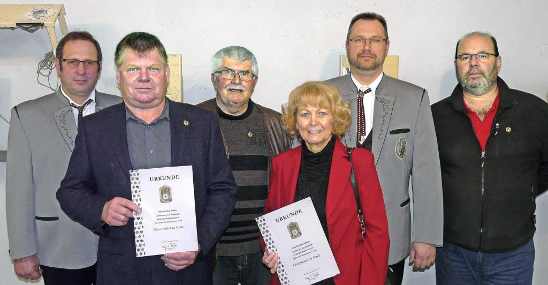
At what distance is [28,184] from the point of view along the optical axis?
2.68m

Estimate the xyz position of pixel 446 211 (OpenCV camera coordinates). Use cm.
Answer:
(124, 50, 293)

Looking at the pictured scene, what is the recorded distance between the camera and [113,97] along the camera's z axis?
303 centimetres

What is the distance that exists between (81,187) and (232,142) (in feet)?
3.36

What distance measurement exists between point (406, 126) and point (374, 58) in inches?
20.1

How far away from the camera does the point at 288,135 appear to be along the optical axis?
2.94m

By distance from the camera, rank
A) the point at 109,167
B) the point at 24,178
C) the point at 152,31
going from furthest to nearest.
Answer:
the point at 152,31, the point at 24,178, the point at 109,167

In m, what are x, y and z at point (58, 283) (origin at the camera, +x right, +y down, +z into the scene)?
(-1.43, 0.93, 2.69)

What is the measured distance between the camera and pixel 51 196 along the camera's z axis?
8.85 feet

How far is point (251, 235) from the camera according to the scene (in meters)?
2.72

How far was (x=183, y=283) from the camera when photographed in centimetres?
204

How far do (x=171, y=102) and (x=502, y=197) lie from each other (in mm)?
2277

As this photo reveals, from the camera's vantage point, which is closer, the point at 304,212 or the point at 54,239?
the point at 304,212

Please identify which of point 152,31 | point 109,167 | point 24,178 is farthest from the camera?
point 152,31

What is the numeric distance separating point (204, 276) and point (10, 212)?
149 cm

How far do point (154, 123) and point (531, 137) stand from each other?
8.24 feet

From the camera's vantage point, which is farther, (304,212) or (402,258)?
(402,258)

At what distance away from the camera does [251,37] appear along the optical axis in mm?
3627

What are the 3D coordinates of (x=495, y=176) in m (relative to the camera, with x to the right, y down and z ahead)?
(1.51, 0.23, 2.79)

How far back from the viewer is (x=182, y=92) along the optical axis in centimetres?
362

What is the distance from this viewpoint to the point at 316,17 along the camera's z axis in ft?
11.9

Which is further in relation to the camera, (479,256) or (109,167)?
(479,256)

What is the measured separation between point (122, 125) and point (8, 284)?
8.81 ft
